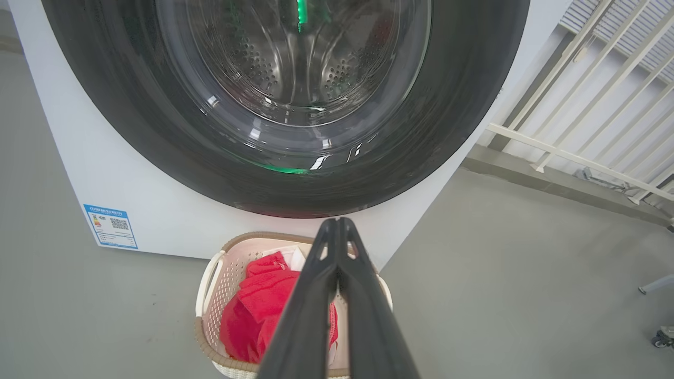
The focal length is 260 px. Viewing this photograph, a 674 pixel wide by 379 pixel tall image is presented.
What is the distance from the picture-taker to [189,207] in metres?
0.43

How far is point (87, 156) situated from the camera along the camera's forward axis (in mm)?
352

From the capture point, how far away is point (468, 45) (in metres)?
0.29

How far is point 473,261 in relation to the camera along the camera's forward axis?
958 mm

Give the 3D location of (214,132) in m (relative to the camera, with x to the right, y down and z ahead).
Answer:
(-0.176, -0.098, 0.364)

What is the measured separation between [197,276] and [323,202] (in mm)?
322

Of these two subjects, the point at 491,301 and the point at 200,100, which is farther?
the point at 491,301

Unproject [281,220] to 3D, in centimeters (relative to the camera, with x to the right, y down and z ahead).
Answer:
(-10.4, 3.7, 47.9)

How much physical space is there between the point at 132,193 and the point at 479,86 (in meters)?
0.53

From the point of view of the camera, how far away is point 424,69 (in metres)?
0.33

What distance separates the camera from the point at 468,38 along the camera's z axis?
11.32 inches

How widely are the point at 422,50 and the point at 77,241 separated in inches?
26.83

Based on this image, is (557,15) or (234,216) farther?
(234,216)

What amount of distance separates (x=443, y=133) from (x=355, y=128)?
0.13 metres

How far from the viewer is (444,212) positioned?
3.669 ft

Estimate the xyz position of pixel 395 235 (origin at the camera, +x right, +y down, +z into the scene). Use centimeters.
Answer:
(11.5, 6.8, 50.5)

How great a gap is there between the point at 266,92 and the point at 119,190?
28.0 cm

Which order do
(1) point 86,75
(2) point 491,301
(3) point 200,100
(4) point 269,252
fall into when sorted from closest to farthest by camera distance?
(1) point 86,75, (3) point 200,100, (4) point 269,252, (2) point 491,301

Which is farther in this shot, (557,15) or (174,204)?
(174,204)

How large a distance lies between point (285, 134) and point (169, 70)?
166 millimetres

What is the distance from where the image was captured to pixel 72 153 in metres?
0.35

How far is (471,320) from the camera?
0.74 m

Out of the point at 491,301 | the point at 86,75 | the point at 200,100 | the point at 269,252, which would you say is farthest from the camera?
the point at 491,301
